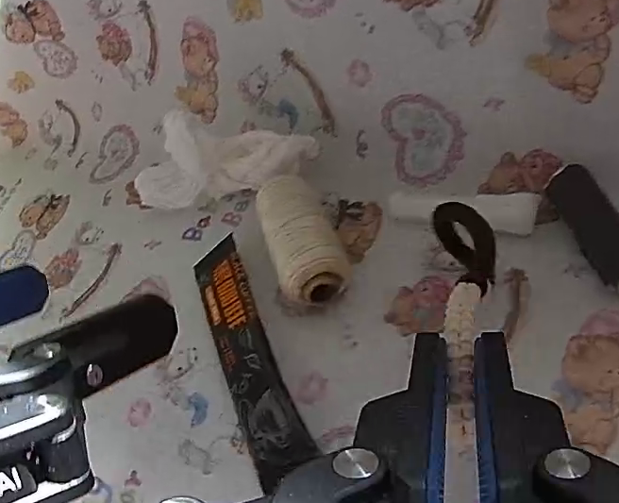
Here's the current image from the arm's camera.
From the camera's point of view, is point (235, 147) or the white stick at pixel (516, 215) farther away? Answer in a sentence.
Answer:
In terms of distance to the camera, between the white stick at pixel (516, 215) and point (235, 147) the larger belongs to point (235, 147).
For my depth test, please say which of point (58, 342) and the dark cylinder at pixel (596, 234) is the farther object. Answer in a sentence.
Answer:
Measured from the camera, the farther of point (58, 342) and the dark cylinder at pixel (596, 234) is the dark cylinder at pixel (596, 234).
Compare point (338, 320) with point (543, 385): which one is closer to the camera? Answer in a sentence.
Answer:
Of point (338, 320) and point (543, 385), the shallower in depth is point (543, 385).
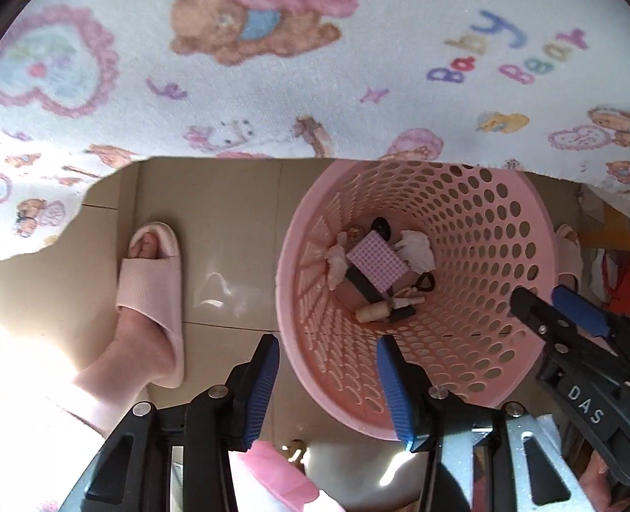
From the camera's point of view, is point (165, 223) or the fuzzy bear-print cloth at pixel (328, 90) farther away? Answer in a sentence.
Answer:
In terms of distance to the camera, between the fuzzy bear-print cloth at pixel (328, 90) and point (165, 223) the larger belongs to point (165, 223).
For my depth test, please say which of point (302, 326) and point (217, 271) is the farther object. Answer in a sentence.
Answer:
Measured from the camera, the farther of point (302, 326) and point (217, 271) is point (217, 271).
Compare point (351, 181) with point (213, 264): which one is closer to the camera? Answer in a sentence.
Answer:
Of point (351, 181) and point (213, 264), the shallower in depth is point (351, 181).
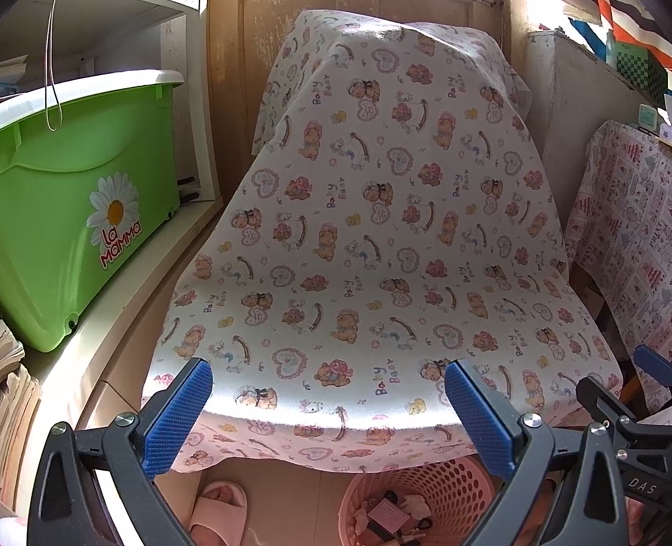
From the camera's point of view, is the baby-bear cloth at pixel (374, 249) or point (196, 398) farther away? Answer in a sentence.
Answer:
In terms of distance to the camera, between point (196, 398) and the baby-bear cloth at pixel (374, 249) the larger belongs to the baby-bear cloth at pixel (374, 249).
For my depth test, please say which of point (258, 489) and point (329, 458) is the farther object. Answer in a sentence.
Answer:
Measured from the camera, the farther of point (258, 489) and point (329, 458) is point (258, 489).
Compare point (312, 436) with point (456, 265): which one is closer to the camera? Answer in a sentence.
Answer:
Of point (312, 436) and point (456, 265), the shallower in depth is point (312, 436).
